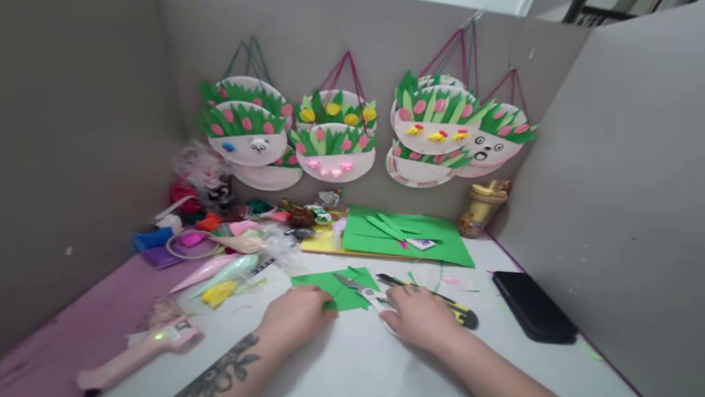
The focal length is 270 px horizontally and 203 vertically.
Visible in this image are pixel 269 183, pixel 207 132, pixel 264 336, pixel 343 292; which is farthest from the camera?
pixel 269 183

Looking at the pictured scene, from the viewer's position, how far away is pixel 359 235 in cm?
61.7

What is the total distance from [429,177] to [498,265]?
1.008 ft

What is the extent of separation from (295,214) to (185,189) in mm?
237

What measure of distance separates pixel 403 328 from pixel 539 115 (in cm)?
62.6

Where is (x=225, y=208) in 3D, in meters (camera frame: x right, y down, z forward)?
(-0.315, 0.034, 0.698)

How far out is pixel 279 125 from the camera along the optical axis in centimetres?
56.7

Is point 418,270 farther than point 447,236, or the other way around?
point 447,236

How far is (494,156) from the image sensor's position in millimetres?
612

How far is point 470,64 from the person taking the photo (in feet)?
1.632

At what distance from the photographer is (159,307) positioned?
38.7 centimetres

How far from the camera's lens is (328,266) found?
0.531m

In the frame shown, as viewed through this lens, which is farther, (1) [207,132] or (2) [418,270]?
(1) [207,132]

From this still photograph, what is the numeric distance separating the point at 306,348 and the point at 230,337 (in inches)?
4.38

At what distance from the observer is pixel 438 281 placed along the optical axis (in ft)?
1.689

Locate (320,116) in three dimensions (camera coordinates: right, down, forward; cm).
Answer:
(-6.6, -22.9, 58.6)

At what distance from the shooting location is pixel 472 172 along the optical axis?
2.117 feet

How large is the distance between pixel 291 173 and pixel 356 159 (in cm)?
17.2

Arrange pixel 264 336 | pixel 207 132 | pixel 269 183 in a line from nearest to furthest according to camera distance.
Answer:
pixel 264 336
pixel 207 132
pixel 269 183

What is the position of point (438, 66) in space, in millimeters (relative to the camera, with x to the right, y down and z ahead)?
(165, -339, 527)

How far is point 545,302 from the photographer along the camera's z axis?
480 mm

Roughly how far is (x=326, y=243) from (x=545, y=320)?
0.436m

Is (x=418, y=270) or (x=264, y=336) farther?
(x=418, y=270)
